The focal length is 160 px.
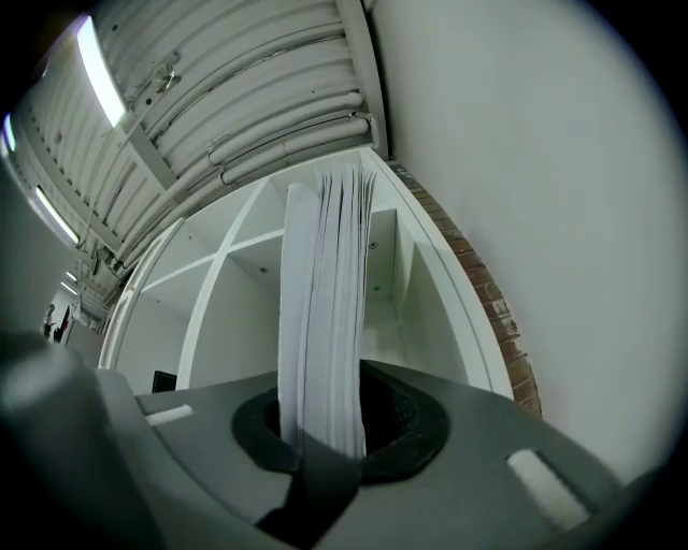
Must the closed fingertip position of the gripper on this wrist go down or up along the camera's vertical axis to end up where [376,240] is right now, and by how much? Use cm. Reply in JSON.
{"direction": "up", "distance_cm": 10.9}

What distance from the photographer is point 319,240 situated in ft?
0.280

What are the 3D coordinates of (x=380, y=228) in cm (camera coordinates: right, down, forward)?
(4.9, -6.9, 21.5)

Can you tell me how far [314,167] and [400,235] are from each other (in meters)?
0.357

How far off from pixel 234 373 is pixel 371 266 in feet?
0.889

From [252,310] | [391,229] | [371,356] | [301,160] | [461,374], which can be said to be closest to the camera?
[461,374]

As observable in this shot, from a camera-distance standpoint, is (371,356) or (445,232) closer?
(371,356)

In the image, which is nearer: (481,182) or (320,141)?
(481,182)

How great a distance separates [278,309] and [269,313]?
0.038 meters

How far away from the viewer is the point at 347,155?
381mm

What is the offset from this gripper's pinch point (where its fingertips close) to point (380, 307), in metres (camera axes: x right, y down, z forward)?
(0.091, 0.016, 0.269)

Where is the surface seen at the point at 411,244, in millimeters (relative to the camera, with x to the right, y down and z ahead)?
(76, -39, 175)

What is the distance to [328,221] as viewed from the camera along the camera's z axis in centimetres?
8.9

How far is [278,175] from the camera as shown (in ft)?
1.316

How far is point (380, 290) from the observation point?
0.347m

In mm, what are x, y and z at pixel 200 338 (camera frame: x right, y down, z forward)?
(-171, 72, 149)

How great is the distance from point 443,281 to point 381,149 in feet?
3.952

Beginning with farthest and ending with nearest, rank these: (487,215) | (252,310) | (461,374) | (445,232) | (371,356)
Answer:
(445,232)
(487,215)
(371,356)
(252,310)
(461,374)

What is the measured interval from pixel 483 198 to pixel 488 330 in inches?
19.56

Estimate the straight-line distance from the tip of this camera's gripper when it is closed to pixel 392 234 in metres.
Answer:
0.183

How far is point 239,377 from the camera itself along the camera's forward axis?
0.189 meters

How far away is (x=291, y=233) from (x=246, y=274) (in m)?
0.225

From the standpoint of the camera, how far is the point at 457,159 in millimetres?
420

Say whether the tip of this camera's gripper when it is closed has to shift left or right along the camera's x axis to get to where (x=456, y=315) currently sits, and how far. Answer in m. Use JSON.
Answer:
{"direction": "right", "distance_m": 0.095}

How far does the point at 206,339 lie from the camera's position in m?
0.158

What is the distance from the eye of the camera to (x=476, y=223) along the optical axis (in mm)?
432
